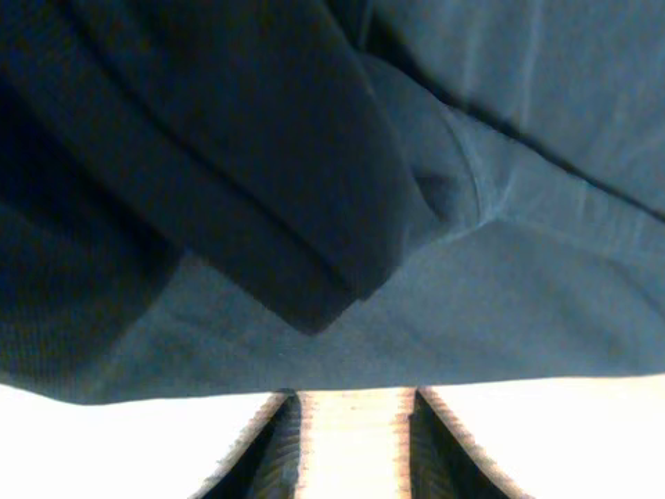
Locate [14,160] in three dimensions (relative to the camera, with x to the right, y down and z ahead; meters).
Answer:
(-0.069, -0.019, 0.099)

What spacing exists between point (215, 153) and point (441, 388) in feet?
0.467

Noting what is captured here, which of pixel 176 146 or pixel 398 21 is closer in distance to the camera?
pixel 176 146

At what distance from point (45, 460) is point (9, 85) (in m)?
0.098

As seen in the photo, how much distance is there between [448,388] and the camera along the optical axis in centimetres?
19.4

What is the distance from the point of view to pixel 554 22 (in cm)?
16.1

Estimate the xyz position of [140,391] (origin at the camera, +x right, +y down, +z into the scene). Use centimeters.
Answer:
(-5.5, 4.1, 13.0)

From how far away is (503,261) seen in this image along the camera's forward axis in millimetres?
184

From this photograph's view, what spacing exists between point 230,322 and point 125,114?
0.064 meters

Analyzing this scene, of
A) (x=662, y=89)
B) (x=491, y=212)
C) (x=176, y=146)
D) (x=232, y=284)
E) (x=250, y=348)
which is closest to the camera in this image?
(x=176, y=146)

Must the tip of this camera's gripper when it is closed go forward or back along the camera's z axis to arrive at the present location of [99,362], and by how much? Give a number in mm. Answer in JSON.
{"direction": "forward", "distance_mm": 21}

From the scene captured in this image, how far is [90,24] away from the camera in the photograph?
0.096 metres

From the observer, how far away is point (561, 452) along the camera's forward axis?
25.8 cm

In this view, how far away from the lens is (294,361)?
15.2cm

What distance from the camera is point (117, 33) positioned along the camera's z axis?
0.098 m

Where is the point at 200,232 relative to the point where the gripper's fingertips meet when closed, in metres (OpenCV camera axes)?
(-0.033, -0.038, 0.011)

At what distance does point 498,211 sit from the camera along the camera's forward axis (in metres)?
0.170

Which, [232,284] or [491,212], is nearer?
[232,284]

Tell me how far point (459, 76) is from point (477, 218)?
4.9 centimetres

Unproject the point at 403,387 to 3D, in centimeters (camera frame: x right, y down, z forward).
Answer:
(2.9, 5.6, 18.0)

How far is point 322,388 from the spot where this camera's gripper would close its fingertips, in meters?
0.068

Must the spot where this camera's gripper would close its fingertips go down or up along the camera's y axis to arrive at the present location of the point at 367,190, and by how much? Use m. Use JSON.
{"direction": "up", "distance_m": 0.048}

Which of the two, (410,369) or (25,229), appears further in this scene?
(410,369)

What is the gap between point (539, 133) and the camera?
0.173m

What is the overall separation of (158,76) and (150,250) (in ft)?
0.126

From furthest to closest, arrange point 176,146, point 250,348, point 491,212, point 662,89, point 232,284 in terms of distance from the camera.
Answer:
point 662,89 → point 491,212 → point 250,348 → point 232,284 → point 176,146

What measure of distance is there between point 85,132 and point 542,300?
7.46 inches
